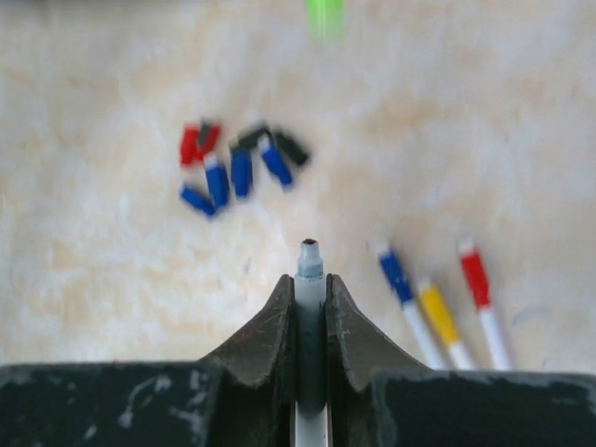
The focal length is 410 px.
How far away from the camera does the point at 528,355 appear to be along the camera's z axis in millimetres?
223

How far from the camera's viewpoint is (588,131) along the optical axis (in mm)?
229

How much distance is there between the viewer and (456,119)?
262mm

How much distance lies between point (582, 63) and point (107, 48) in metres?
0.399

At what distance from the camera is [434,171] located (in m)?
0.262

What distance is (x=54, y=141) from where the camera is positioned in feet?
1.354

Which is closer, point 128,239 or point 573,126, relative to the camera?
point 573,126

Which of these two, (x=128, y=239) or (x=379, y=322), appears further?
(x=128, y=239)

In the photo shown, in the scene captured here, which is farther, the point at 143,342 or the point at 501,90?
the point at 143,342

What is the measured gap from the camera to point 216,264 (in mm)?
316

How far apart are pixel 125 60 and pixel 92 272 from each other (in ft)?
0.645

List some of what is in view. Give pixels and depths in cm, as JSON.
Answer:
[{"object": "bare-tipped white barrel", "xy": [309, 263], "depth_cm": 12.7}]

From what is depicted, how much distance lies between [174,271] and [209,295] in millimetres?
38

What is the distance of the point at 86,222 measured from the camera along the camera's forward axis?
1.237 ft

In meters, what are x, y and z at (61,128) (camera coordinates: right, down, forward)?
(-0.228, -0.091, 0.411)

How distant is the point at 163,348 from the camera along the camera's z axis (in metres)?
0.322

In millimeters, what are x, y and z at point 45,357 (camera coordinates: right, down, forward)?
(-220, 117, 370)

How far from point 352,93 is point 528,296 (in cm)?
17.8
